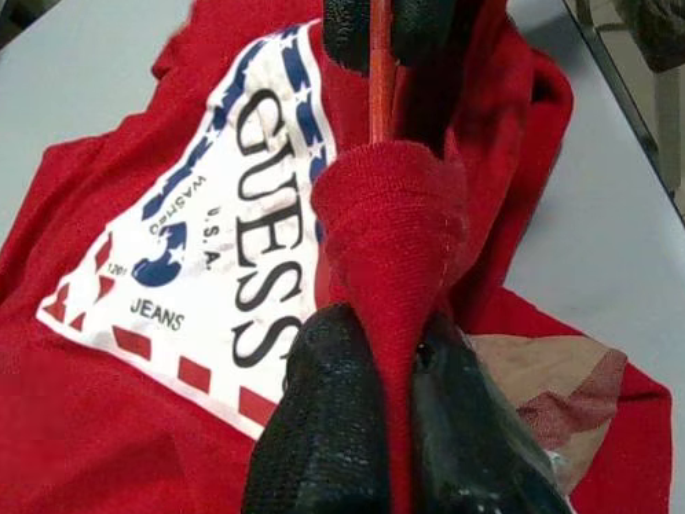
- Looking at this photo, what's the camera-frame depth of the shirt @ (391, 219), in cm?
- 7.7 centimetres.
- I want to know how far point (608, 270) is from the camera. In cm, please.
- 22.0 centimetres.
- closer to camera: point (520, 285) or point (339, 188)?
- Point (339, 188).
